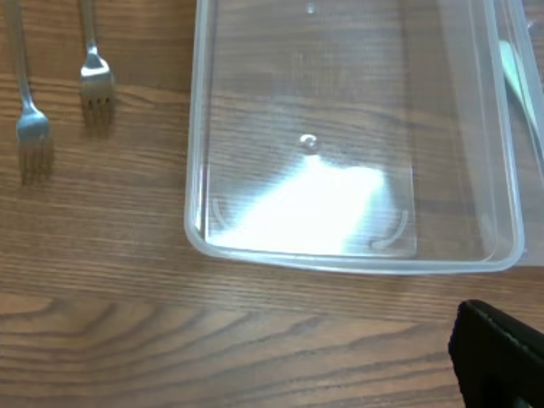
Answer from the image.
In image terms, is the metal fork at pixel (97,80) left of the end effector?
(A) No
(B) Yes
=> (B)
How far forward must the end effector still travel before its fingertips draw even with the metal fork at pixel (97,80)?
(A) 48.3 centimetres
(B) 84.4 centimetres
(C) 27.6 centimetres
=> (C)
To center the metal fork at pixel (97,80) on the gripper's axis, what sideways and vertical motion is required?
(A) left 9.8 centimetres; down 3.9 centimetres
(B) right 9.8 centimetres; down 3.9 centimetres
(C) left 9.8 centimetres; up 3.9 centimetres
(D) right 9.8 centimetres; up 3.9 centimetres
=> (A)
